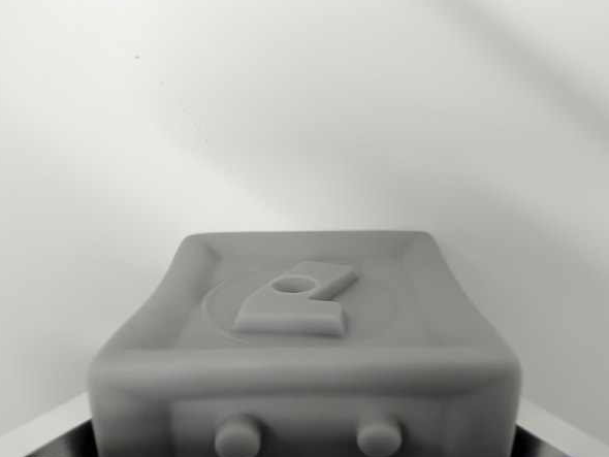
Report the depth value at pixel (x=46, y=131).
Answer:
Depth: 0.110 m.
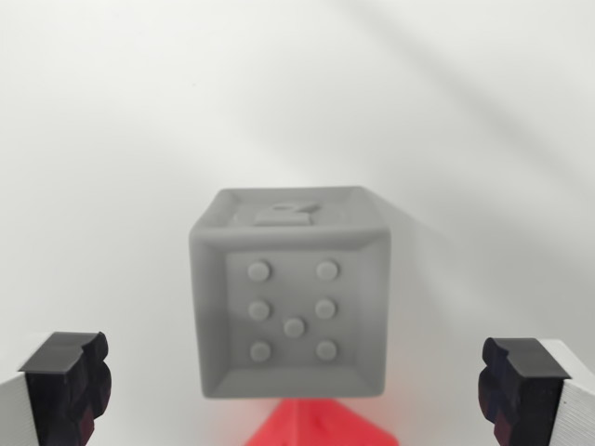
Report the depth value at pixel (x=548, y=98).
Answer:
Depth: 0.170 m.
